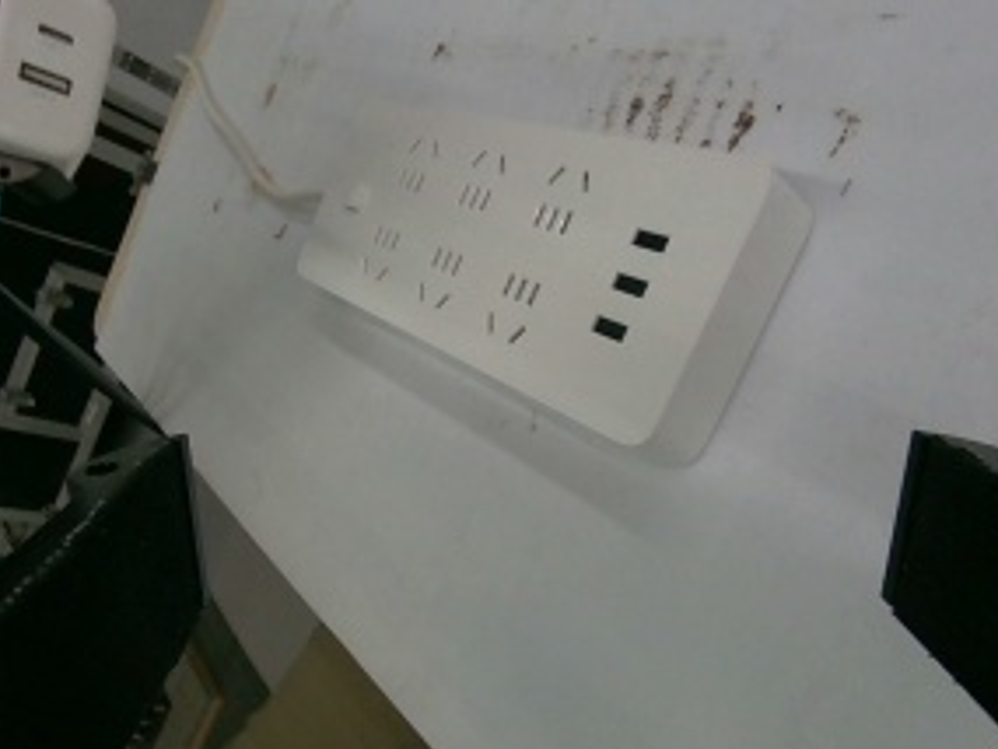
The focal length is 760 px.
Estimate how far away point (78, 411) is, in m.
2.30
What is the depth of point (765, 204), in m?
0.20
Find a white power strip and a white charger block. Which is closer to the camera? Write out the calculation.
White power strip: at (572, 253), depth ≈ 24.1 cm
White charger block: at (47, 64), depth ≈ 20.2 cm
Compare the depths: 20.2 < 24.1
Closer: white charger block
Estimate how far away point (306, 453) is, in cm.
36.8
